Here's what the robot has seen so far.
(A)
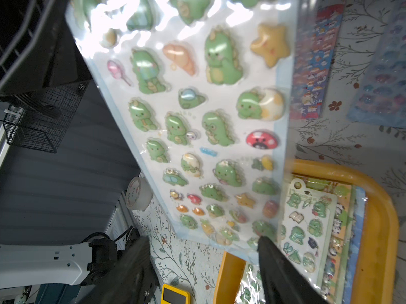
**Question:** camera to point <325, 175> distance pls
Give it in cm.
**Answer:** 21

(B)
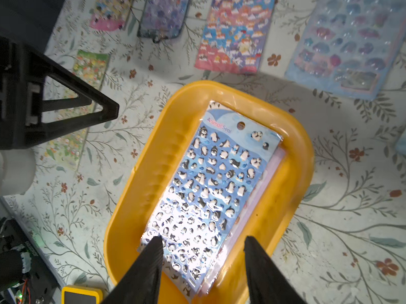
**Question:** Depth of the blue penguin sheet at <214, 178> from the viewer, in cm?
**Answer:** 21

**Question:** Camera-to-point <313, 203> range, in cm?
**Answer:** 20

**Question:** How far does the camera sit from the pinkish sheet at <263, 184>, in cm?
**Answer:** 19

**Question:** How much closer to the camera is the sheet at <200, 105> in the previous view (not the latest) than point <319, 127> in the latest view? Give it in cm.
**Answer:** 12

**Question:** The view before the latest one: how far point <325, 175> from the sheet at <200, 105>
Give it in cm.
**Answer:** 21

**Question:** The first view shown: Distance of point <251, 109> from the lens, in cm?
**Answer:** 7

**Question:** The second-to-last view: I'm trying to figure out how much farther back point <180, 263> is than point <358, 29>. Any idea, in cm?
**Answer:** 12

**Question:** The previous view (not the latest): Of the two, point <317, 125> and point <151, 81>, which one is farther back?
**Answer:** point <317, 125>

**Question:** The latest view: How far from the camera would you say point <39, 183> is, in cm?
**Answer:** 37

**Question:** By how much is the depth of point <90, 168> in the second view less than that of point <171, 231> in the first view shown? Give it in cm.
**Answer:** 12

